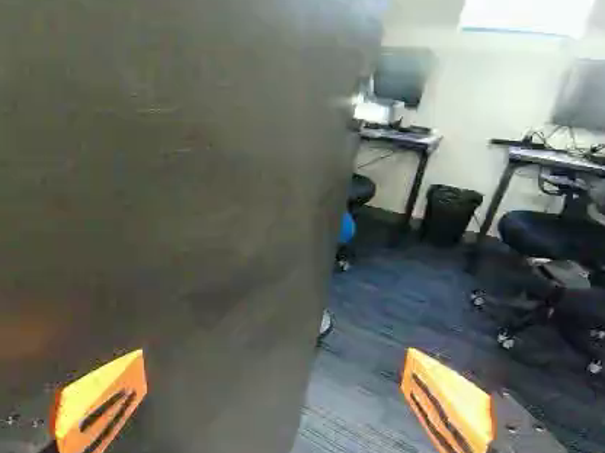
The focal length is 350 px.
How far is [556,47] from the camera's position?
8.059 ft

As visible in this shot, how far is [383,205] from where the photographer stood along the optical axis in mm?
3195

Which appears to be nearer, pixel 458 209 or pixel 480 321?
pixel 480 321

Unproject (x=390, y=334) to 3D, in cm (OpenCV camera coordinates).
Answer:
(41.4, 51.6, 163.6)

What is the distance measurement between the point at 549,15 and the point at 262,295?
2.910 metres

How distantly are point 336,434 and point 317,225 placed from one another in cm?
88.6

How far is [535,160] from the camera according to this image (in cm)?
217.5

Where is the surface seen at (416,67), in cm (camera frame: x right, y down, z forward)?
(76.4, -106.7, 266.0)

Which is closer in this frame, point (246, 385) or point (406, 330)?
point (246, 385)

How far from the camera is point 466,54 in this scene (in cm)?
267.4

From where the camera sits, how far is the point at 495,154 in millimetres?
2725

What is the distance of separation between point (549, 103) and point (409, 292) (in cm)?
157.7

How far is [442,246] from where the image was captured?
9.095 ft

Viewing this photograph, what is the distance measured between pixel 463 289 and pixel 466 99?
1.401 meters

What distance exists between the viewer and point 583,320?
6.451 ft

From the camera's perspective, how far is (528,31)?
8.186 ft

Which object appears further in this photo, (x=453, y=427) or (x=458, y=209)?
(x=458, y=209)

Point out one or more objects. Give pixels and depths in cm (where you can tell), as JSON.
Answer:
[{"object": "office chair", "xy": [573, 235], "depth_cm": 160.5}, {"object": "dark door panel", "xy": [79, 177]}, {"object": "black bin", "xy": [451, 214], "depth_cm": 273.8}]
